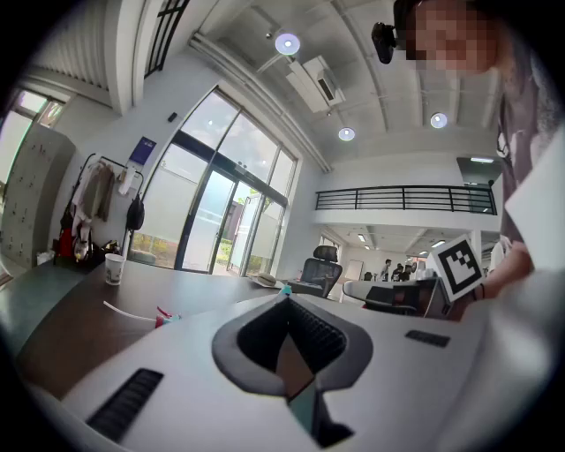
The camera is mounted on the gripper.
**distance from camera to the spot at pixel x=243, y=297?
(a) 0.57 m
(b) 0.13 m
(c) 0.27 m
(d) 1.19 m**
(a)

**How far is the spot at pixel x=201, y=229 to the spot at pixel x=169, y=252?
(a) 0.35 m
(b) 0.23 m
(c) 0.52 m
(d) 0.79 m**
(d)

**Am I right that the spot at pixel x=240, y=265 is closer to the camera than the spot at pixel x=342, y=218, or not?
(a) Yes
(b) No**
(a)

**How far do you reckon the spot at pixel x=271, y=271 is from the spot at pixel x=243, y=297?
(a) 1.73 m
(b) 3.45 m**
(b)

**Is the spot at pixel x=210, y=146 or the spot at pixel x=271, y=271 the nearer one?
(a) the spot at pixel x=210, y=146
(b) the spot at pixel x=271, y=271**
(a)

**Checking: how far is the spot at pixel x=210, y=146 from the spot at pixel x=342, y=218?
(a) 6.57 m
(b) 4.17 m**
(b)

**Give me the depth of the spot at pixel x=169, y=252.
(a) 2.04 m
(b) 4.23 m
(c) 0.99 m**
(a)

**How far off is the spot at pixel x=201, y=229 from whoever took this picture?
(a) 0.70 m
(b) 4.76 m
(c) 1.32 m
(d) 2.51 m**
(d)

